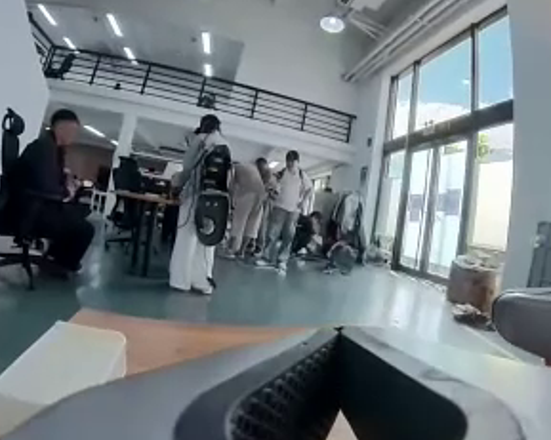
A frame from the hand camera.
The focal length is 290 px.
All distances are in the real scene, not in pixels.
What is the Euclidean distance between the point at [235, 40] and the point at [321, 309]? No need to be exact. 6.4 metres
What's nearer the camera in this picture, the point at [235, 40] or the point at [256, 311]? the point at [256, 311]
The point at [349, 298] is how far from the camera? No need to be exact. 3.2 metres
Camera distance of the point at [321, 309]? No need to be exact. 2.8 metres
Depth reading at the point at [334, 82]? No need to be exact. 6.8 metres
